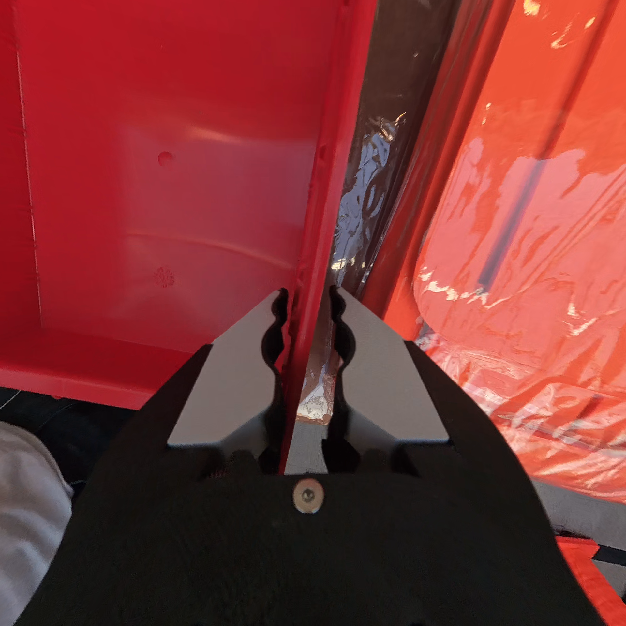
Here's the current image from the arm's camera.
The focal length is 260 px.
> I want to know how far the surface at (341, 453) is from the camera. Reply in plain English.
The image puts the surface at (341, 453) at a depth of 14.9 cm.
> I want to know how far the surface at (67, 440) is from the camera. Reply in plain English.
The image puts the surface at (67, 440) at a depth of 31.9 cm.
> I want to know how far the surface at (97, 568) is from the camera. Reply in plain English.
The image puts the surface at (97, 568) at a depth of 4.2 cm.
